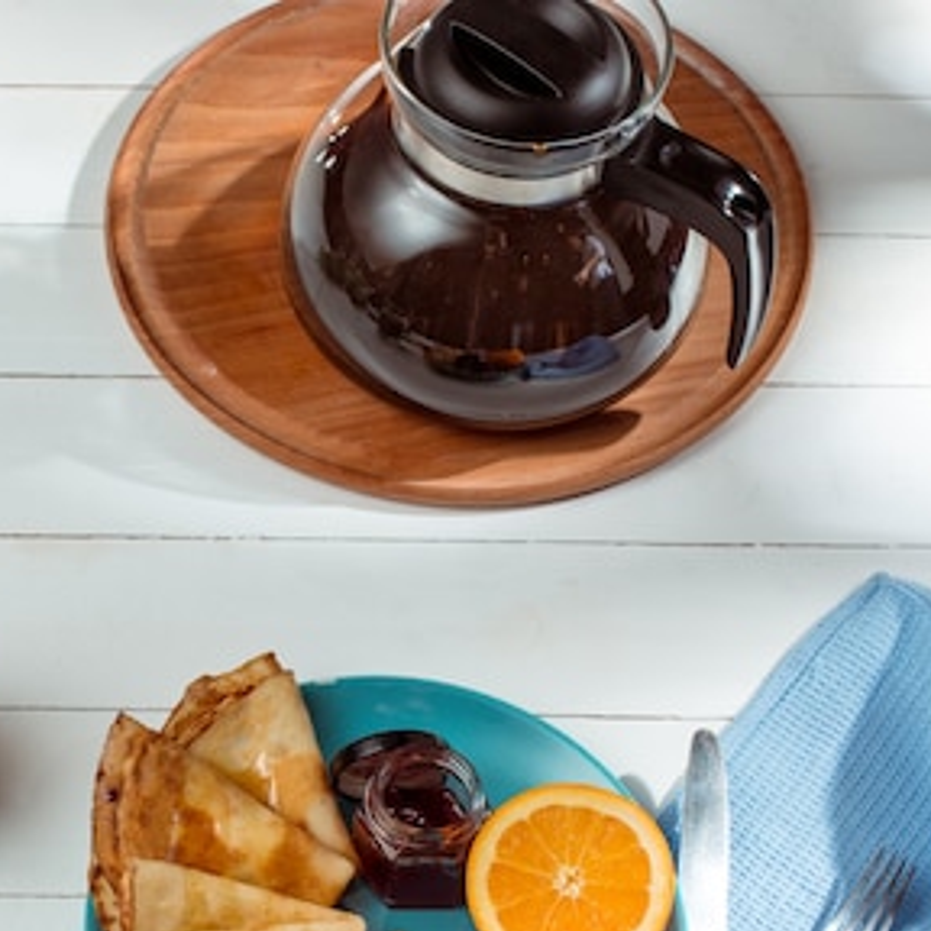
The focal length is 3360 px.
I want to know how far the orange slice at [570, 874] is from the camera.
It's 1.26 meters away.
